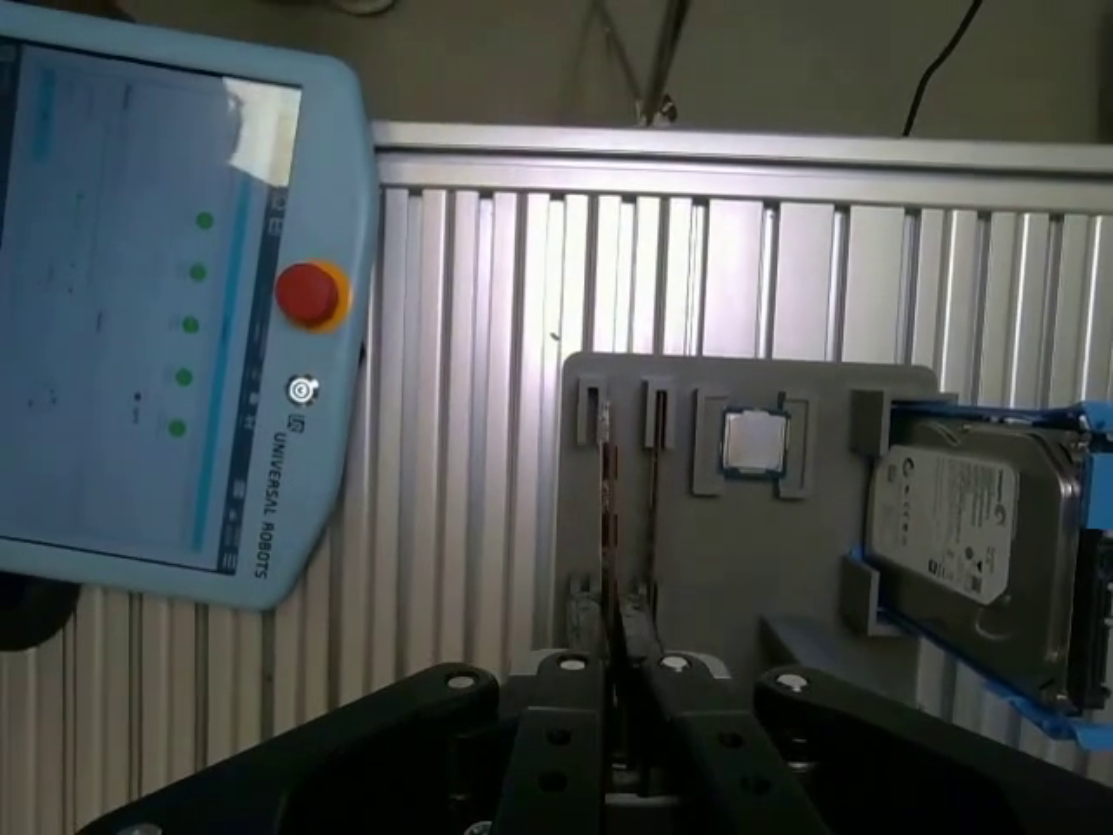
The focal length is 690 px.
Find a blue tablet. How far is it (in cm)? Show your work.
Pixel: (192, 195)
Edge pixels: (188, 35), (188, 597)
Span in the image = 597 - 35 = 562 px
Real span ~ 29.5 cm
Distance = focal length * real span / span in the image = 690 * 29.5 / 562 = 36.2 cm
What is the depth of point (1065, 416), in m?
0.240
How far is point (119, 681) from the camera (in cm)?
40.4
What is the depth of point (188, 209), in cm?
36.0
